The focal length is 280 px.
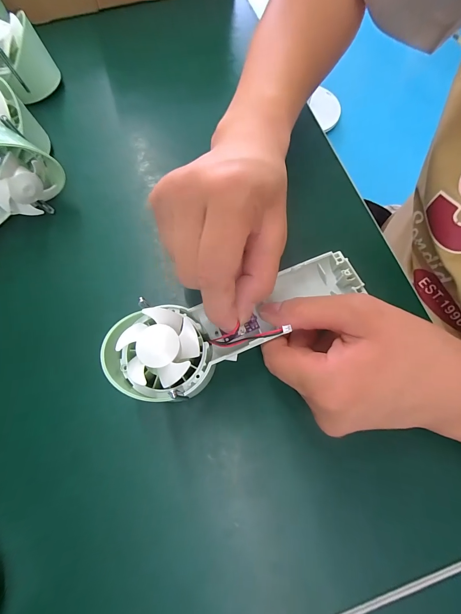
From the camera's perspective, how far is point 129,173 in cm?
27.4

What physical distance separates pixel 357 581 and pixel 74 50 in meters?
0.578

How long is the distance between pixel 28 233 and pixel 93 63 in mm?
252

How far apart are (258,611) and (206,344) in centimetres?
15.8

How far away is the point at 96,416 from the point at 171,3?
535mm

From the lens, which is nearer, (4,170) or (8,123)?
(4,170)

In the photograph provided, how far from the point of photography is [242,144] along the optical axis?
17.1 cm

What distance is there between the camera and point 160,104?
1.134ft

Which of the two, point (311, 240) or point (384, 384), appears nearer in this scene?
point (384, 384)

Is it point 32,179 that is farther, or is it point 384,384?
point 32,179

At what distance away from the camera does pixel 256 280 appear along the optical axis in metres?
0.162

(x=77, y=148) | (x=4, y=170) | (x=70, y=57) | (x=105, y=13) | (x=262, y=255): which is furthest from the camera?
(x=105, y=13)

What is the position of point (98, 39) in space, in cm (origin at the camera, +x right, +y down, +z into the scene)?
(-16.8, -34.3, 35.5)

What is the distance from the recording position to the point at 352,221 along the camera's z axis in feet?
0.865

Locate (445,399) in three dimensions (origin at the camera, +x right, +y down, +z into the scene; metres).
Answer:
(0.111, 0.048, 0.144)

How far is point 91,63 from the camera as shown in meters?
0.343

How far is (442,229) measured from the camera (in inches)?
7.92

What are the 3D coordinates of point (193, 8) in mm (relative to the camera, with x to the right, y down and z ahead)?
(-52, -425, 396)

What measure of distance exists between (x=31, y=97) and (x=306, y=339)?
1.234 feet

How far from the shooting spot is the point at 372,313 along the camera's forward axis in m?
0.153

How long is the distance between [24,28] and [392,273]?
0.428 meters

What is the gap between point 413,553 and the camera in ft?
0.572

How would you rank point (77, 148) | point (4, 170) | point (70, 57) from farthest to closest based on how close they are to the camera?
point (70, 57)
point (77, 148)
point (4, 170)
